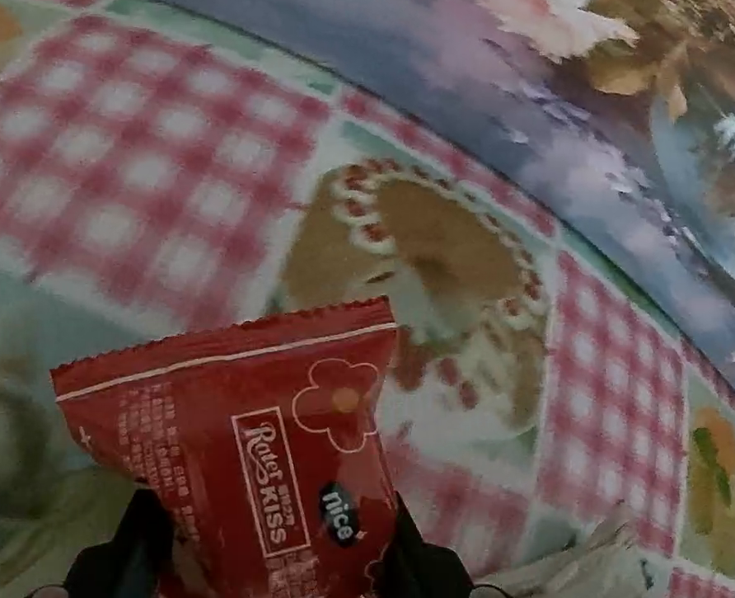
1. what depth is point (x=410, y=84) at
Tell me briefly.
About 21.6 centimeters.
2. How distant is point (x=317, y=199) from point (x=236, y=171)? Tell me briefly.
About 3.1 centimeters, straight-line.
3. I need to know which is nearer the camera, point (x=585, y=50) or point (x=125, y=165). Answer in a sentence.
Point (x=125, y=165) is in front.
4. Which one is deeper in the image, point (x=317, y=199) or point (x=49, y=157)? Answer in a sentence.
I'd go with point (x=317, y=199).
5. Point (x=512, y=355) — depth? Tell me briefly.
Around 19.4 centimeters.
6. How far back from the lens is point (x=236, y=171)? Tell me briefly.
About 17.0 centimeters from the camera.
